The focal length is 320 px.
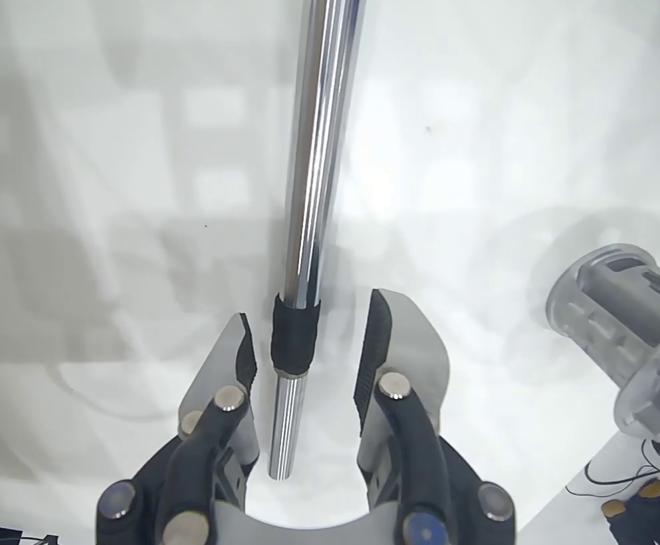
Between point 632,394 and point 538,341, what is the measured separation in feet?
0.184

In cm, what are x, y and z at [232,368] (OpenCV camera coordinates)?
(-2.9, 2.9, 9.3)

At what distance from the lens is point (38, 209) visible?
11.5 cm

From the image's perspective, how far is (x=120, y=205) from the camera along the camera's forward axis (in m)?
0.115

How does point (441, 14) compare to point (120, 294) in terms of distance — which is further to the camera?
point (120, 294)

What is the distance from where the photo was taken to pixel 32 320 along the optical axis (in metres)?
0.139

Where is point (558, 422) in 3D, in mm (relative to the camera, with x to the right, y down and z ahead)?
(134, 88, 180)

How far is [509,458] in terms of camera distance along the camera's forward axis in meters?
0.197

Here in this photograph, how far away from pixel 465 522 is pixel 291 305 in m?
0.078

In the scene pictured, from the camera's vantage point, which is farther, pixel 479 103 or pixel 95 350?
pixel 95 350

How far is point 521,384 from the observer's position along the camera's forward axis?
0.537 feet

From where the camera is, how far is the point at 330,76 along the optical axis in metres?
0.082

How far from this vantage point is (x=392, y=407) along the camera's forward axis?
0.245 ft

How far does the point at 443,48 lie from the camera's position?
0.311 ft

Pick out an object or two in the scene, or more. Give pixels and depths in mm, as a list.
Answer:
- chrome rod (321,123): 87 mm

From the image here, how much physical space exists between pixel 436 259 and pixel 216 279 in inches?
3.52

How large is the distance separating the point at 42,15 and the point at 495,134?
0.459ft

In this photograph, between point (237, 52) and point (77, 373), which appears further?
point (77, 373)
